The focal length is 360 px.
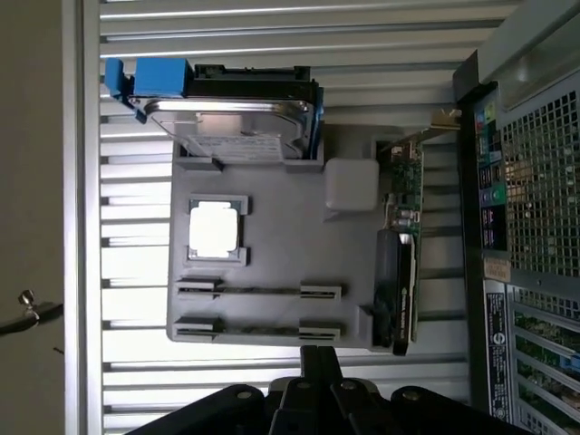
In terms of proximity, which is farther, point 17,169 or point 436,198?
point 17,169

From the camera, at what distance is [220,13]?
1.162ft

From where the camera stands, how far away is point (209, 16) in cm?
35.4

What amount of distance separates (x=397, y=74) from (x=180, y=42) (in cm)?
21.6

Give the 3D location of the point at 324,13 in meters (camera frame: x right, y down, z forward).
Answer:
(0.035, -0.207, 0.351)

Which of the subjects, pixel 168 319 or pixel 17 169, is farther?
pixel 17 169

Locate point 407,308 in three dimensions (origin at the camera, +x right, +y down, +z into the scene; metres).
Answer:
(0.085, 0.063, 0.256)

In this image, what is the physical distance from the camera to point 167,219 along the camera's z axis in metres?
0.341

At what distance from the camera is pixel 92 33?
1.154 feet

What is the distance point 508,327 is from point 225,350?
0.259 metres

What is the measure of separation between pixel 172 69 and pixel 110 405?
319mm

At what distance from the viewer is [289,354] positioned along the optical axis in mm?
334

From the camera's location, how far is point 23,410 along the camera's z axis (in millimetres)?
1255

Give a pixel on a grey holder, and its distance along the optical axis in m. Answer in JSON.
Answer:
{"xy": [272, 255], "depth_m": 0.331}

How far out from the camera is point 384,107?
344 mm

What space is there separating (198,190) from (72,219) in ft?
0.422

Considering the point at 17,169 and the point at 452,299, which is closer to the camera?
the point at 452,299

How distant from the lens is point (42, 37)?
4.300ft
